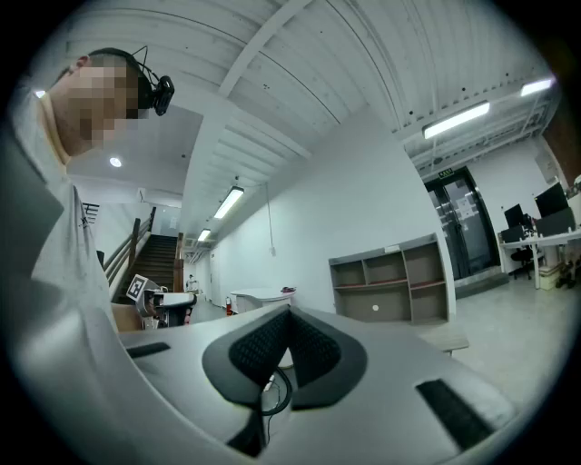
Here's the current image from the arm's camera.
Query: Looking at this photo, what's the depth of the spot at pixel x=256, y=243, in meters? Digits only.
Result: 2.40
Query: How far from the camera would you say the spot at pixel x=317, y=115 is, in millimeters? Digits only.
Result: 1323
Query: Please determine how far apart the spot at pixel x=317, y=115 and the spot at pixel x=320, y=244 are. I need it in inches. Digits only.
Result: 60
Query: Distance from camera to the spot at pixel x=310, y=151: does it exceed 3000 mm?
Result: no
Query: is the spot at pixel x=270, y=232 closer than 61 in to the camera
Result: no
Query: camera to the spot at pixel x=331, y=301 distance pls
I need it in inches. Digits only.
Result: 49
